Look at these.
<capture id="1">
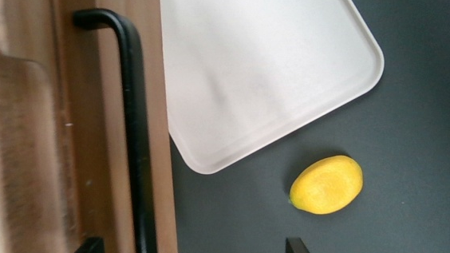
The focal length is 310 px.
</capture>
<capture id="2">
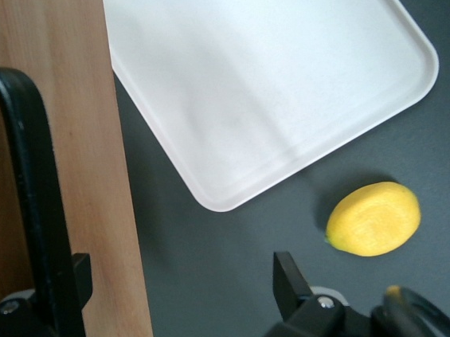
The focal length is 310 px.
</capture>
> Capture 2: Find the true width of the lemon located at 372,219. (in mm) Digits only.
60
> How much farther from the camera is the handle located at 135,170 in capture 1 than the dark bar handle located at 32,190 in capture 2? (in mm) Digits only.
59
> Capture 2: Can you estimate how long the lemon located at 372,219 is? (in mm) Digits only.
85
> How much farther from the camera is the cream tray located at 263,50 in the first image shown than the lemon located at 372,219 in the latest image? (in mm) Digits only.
106
